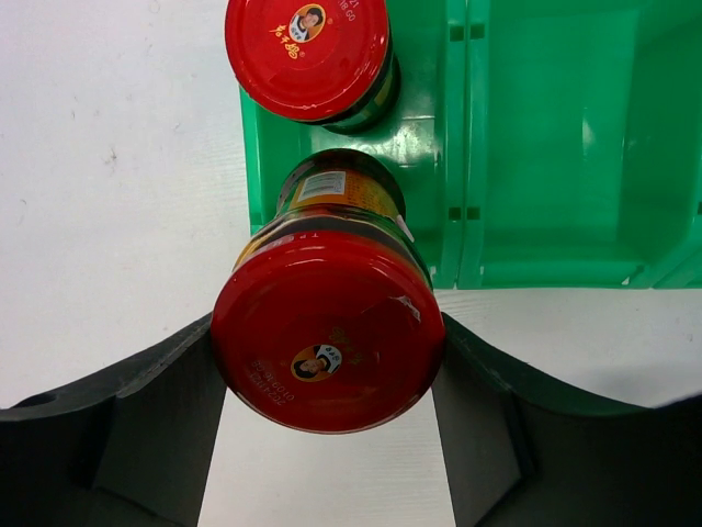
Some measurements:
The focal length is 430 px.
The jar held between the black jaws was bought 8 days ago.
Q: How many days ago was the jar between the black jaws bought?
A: It was bought 8 days ago.
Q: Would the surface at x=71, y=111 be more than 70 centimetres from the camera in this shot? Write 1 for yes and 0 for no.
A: 0
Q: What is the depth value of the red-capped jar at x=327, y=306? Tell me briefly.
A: Depth: 11.1 centimetres.
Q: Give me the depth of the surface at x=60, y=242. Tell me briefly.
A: Close to 36.3 centimetres.
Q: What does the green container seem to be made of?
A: Shiny plastic
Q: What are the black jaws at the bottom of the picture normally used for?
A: Gripping and holding objects
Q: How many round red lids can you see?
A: There are two round red lids.
